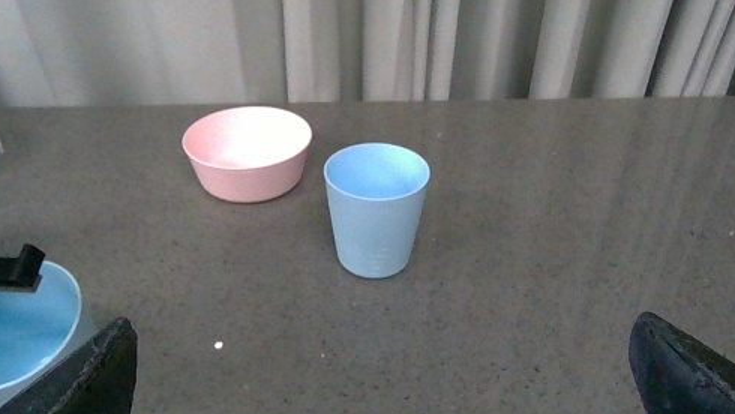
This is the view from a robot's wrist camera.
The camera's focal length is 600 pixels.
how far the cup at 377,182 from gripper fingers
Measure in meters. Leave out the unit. 0.376
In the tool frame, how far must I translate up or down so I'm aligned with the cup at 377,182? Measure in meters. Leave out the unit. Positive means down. 0.157
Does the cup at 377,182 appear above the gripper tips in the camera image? yes
